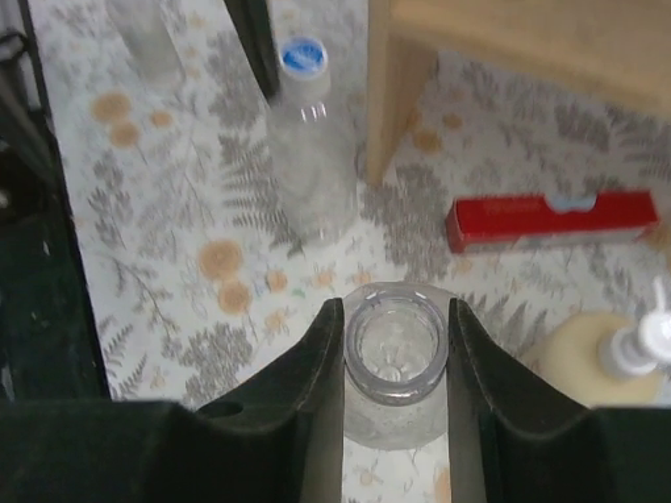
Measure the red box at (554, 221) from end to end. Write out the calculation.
Physical size ≈ 19.4 cm
Endpoints: (446, 225), (658, 218)
Apparent size = √((658 - 446)² + (225 - 218)²) = 212 px
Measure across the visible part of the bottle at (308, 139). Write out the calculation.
Physical size ≈ 5.6 cm
Endpoints: (269, 146), (347, 134)
Apparent size = √((347 - 269)² + (146 - 134)²) = 79 px
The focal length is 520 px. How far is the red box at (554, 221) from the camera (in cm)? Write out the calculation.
Depth = focal length · physical size / apparent size = 520 · 19.4 / 212 = 47.6 cm
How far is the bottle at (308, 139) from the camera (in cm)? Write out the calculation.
Depth = focal length · physical size / apparent size = 520 · 5.6 / 79 = 36.9 cm
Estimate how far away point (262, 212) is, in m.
0.496
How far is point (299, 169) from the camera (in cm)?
37.0
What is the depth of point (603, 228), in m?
0.464
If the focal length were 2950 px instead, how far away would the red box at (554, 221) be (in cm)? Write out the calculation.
Depth = focal length · physical size / apparent size = 2950 · 19.4 / 212 = 270.0 cm
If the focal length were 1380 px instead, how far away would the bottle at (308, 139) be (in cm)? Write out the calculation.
Depth = focal length · physical size / apparent size = 1380 · 5.6 / 79 = 97.8 cm
